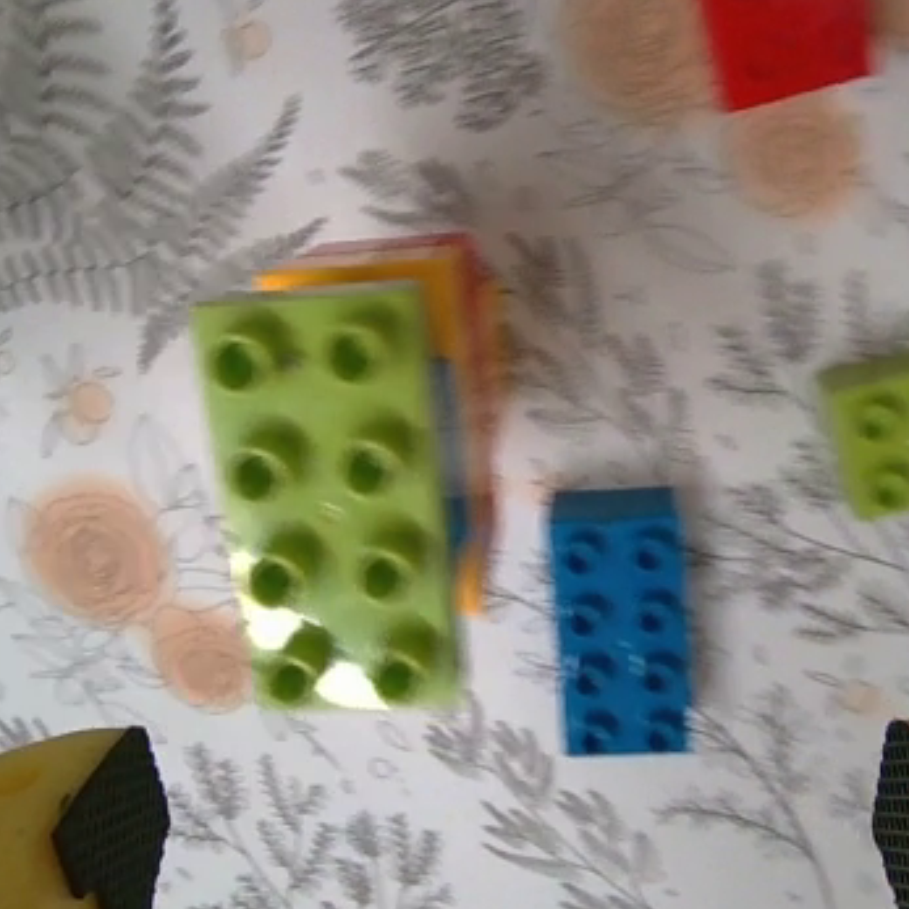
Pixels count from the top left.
Working up from the photo's lower edge, would the small green brick at (902, 425) be met later than the loose blue brick at (616, 616)?
yes
Which half of a non-mirrored copy of this photo contains the loose blue brick at (616, 616), right or left?
right
To get the long green brick at (328, 493) sliding toward the loose blue brick at (616, 616), which side of it do I hit, left or right, camera view?
left
Suppose you tipped the photo onto its side so its top edge faced right. Which of the loose blue brick at (616, 616) or the small green brick at (902, 425) would sit nearer the right edge?
the small green brick
To drag the long green brick at (328, 493) away from the small green brick at (902, 425), should I pull it leftward in the picture?
yes
